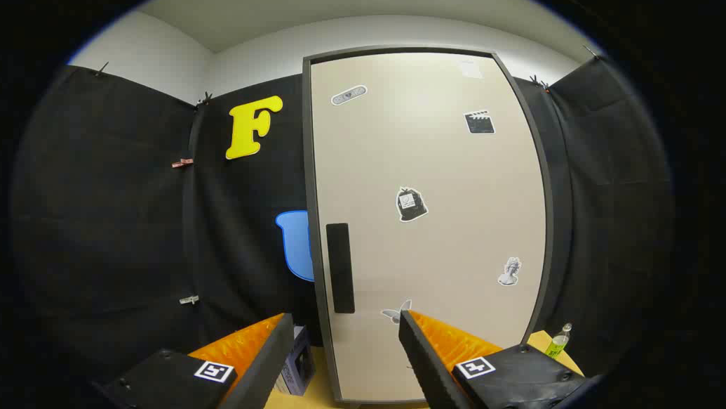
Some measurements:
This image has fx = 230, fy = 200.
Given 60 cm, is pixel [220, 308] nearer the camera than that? No.
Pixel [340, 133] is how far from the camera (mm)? 348 mm.
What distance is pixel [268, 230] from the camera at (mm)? 847 mm.
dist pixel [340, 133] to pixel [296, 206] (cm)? 55.3 cm.
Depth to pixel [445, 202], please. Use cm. 32.9 cm.
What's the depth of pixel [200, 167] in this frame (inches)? 32.5 in.
